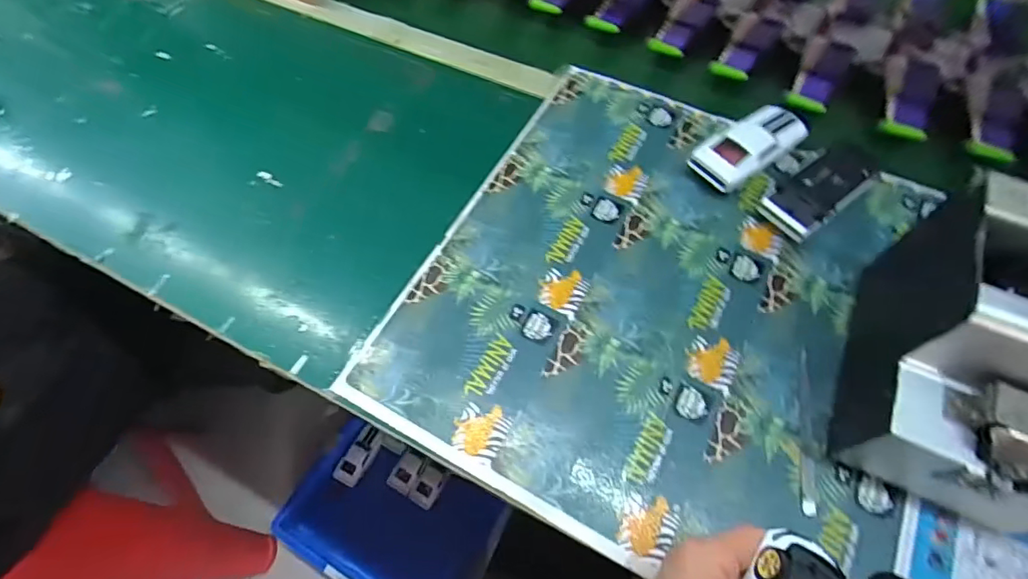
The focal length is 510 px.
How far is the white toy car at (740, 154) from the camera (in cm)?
52.2
